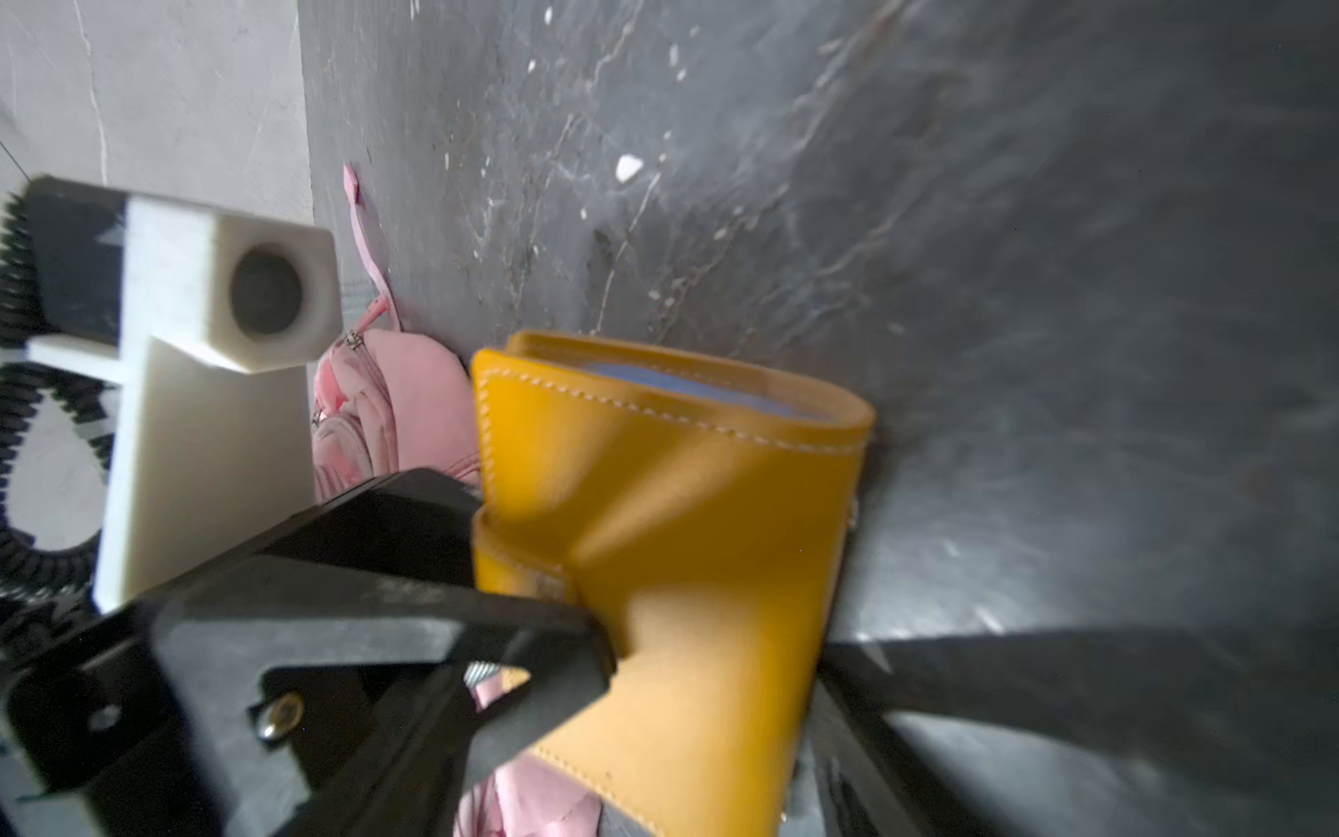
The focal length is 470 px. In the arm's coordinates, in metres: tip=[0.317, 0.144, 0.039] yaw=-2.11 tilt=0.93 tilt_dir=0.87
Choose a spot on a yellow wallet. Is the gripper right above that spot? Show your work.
Yellow wallet: at (671, 469)
Going straight down, the gripper lands at: (644, 681)
Gap right in the image ~ 0.004 m
Gap up in the image ~ 0.046 m
Image right, in the arm's axes = (cos(yaw), sin(yaw)) = (cos(-2.11), sin(-2.11)) = (-0.513, -0.858)
Image up, in the arm's axes = (-sin(yaw), cos(yaw)) = (0.858, -0.513)
Move = gap right * image right + gap up * image up = 0.004 * (-0.513, -0.858) + 0.046 * (0.858, -0.513) = (0.037, -0.027) m
Target = tip + move = (0.317, 0.144) + (0.037, -0.027) = (0.354, 0.117) m
Length of the move = sqrt(0.037**2 + (-0.027)**2) = 0.046 m
Lined up (within 0.02 m)? 0.046 >= 0.02, so no
